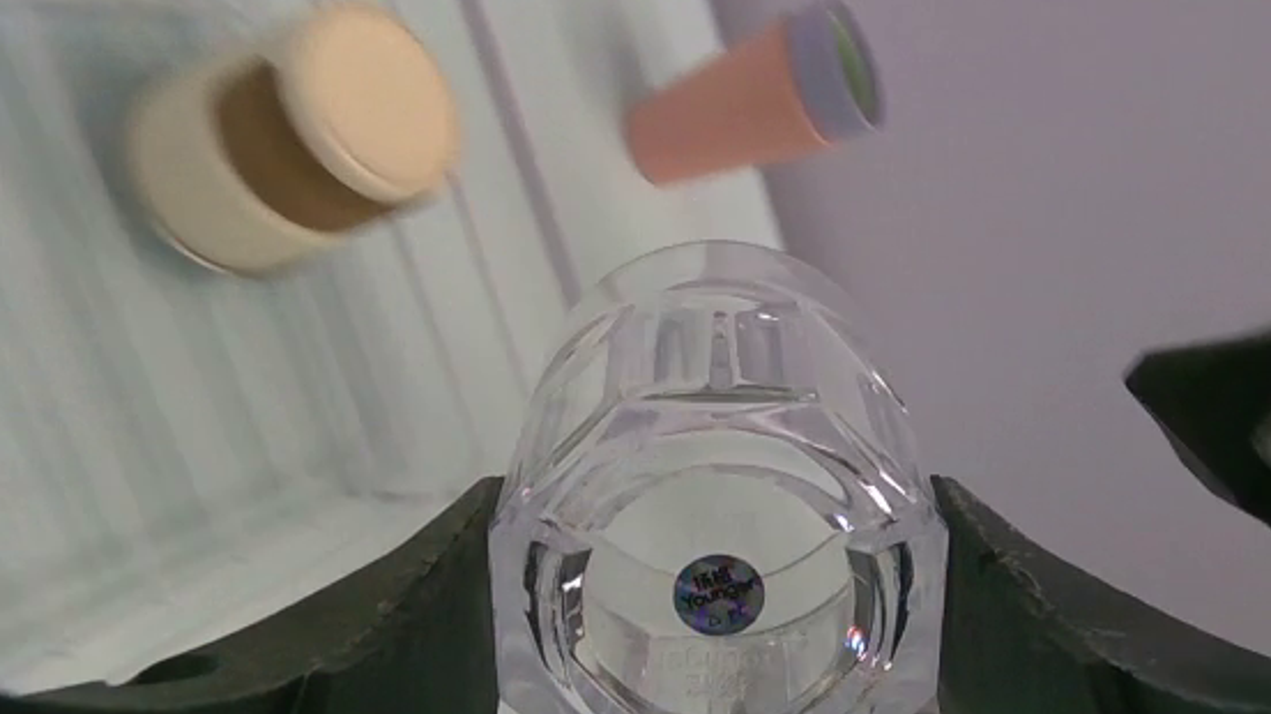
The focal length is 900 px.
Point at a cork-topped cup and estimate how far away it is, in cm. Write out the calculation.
Position in the image: (291, 141)
Edge pixels: (150, 210), (438, 69)
Span in the image = √((438 - 150)² + (210 - 69)²) = 321 px
Real span ≈ 10.4 cm
Depth = focal length × real span / span in the image = 900 × 10.4 / 321 = 29.2 cm
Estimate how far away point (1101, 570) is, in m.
0.807
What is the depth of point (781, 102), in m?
0.541
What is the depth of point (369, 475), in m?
0.376
